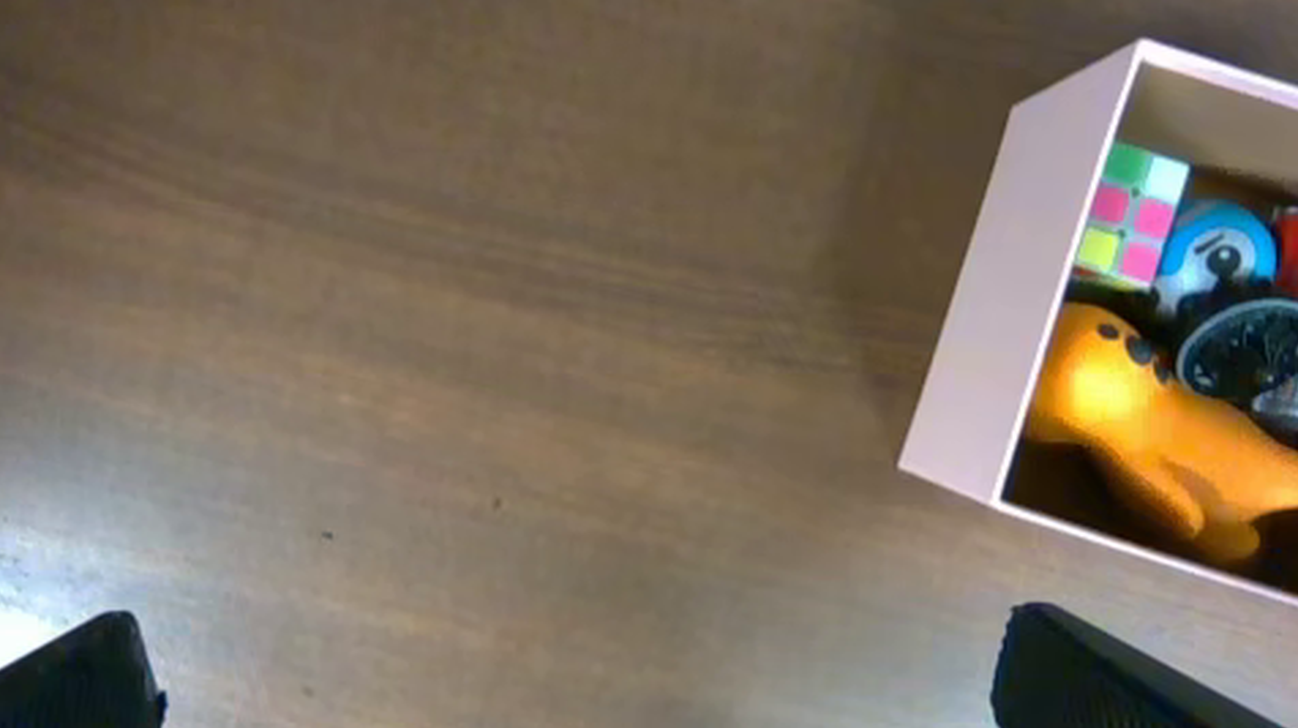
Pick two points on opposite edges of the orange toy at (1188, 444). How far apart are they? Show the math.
Physical size ≈ 5.5 cm
Edges: (1147, 513), (1215, 401)
Size in the image = √((1215 − 1147)² + (513 − 401)²) = 131 px
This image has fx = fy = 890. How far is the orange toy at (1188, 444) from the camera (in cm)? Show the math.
Depth = focal length × physical size ÷ size in the image = 890 × 5.5 ÷ 131 = 37.4 cm
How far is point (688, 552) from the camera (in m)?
0.435
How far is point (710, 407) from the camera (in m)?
0.435
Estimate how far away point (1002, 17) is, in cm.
43.5
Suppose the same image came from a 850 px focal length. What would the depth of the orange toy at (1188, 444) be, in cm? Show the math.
Depth = focal length × physical size ÷ size in the image = 850 × 5.5 ÷ 131 = 35.7 cm
